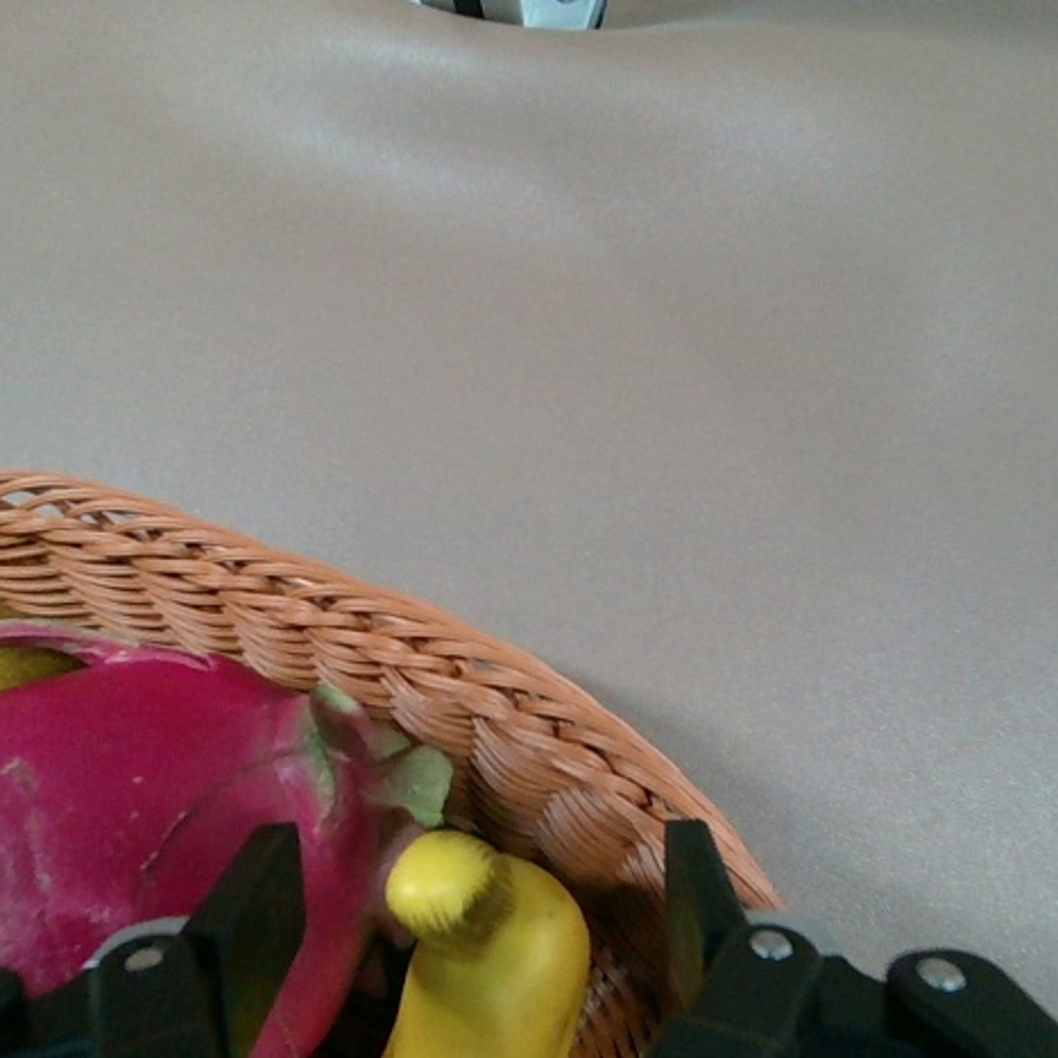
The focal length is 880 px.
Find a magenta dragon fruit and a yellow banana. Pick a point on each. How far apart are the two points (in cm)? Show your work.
Magenta dragon fruit: pixel (62, 791), depth ~ 15.0 cm
Yellow banana: pixel (492, 975), depth ~ 16.0 cm
Gap across the image ~ 8.2 cm
Depth gap = 16.0 - 15.0 = 1.0 cm
Straight-line distance = sqrt(gap across the image**2 + depth gap**2) = sqrt(8.2**2 + 1.0**2) = 8.3 cm
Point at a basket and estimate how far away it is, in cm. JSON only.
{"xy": [152, 576], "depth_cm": 21.3}
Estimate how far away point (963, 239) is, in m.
0.27
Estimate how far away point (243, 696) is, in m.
0.18
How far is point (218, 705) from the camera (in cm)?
17.2
